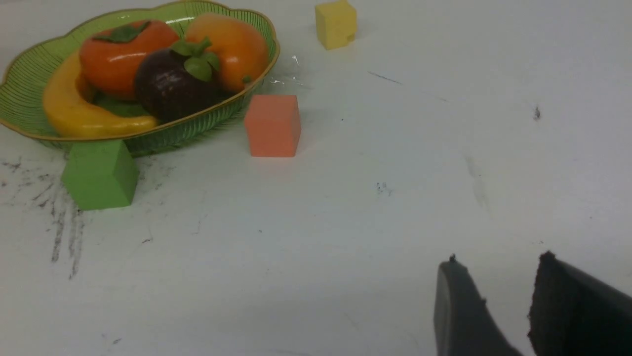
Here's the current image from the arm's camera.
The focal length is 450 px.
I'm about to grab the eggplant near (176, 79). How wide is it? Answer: about 2.9 in
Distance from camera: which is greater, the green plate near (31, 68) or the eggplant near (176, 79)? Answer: the green plate
